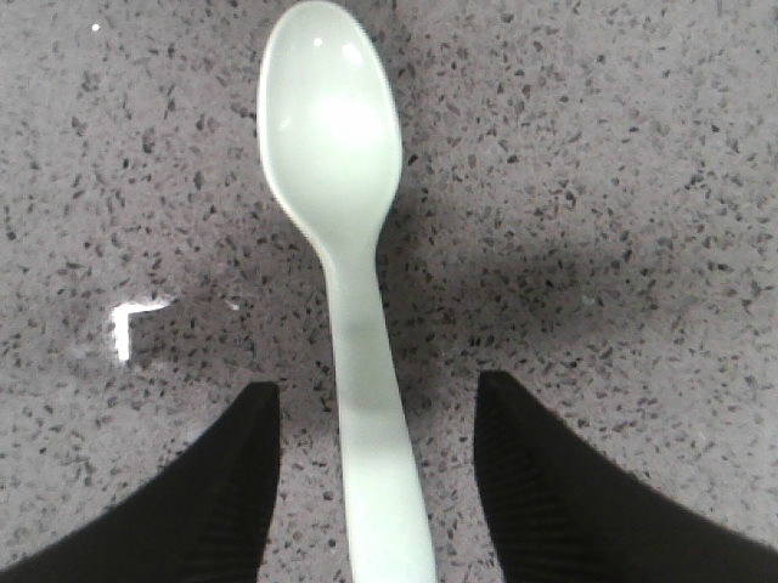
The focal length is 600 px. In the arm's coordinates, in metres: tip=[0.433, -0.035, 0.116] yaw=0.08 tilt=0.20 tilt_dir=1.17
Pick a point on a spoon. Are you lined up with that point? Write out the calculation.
Spoon: at (334, 135)
Where the gripper would land: (364, 370)
Offset right in the picture ≈ -0.008 m
Offset up in the picture ≈ 0.056 m
Picture right, in the arm's axes = (cos(yaw), sin(yaw)) = (cos(0.08), sin(0.08)) = (0.997, 0.080)
Picture up, in the arm's axes = (-sin(yaw), cos(yaw)) = (-0.080, 0.997)
Move = offset right * picture right + offset up * picture up = -0.008 * (0.997, 0.080) + 0.056 * (-0.080, 0.997) = (-0.012, 0.055) m
Goal = tip + move = (0.433, -0.035) + (-0.012, 0.055) = (0.421, 0.020) m
Distance to move = sqrt((-0.012)^2 + 0.055^2) = 0.056 m
Lined up (within 0.02 m)? 0.056 >= 0.02, so no
